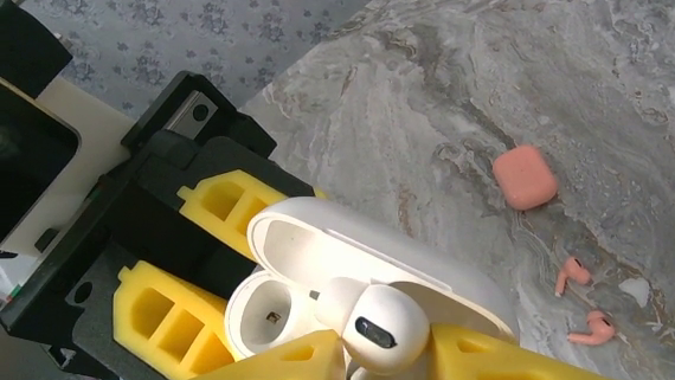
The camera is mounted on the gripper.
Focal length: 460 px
best vertical move in the frame to get closer to the white earbud: up
The white charging case at pixel (306, 240) is the target; the vertical direction the white earbud needs to travel in the image is up.
On the horizontal axis of the image, the white charging case at pixel (306, 240) is positioned relative to the gripper on the left.
